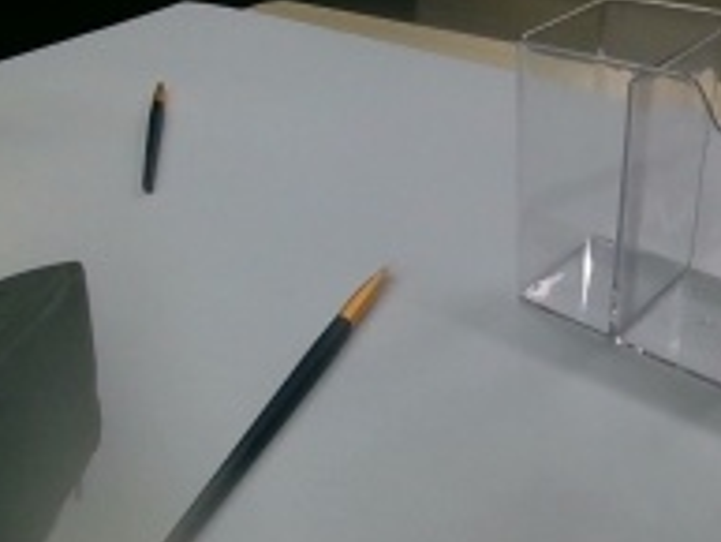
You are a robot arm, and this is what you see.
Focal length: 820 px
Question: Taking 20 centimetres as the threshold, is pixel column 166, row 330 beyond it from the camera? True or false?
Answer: true

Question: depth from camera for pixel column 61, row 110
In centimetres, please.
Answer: 51.6 centimetres

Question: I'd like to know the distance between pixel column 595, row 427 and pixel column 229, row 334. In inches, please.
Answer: 5.3 inches

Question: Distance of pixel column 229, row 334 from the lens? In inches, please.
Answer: 11.9 inches

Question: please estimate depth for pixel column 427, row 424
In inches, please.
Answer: 10.0 inches

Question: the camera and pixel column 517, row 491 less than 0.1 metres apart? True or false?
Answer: false

